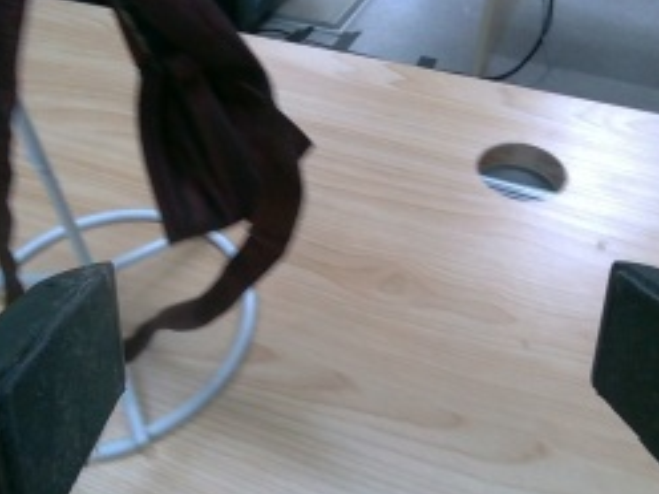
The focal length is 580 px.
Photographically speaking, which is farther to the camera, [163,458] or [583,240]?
[583,240]

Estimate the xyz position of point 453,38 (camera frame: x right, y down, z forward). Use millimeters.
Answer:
(361, -612, 1723)

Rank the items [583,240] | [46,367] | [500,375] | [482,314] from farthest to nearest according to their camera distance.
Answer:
[583,240] > [482,314] > [500,375] > [46,367]

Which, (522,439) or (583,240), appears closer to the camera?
(522,439)

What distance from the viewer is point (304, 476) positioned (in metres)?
0.217

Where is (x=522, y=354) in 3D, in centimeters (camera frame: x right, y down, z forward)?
(8.3, 4.7, 25.1)

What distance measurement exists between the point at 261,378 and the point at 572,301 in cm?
14.6

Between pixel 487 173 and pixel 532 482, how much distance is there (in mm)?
170

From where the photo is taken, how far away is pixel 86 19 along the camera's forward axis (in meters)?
0.461

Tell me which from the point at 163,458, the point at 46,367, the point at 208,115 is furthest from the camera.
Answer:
the point at 163,458

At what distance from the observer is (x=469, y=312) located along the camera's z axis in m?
0.265

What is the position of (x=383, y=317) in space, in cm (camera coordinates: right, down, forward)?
(2.5, 3.2, 26.3)

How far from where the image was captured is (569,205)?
1.014 ft

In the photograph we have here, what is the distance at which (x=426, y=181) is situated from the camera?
1.053 ft

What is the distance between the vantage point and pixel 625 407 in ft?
0.294

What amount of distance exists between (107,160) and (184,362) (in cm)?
15.6

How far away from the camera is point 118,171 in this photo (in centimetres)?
33.6

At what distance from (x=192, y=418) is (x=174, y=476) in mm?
24

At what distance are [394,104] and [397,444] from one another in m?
0.222

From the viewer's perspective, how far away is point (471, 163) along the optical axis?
0.330 metres

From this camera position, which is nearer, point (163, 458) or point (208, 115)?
point (208, 115)

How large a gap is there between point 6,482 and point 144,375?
189mm

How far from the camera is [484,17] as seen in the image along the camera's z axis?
1439 millimetres
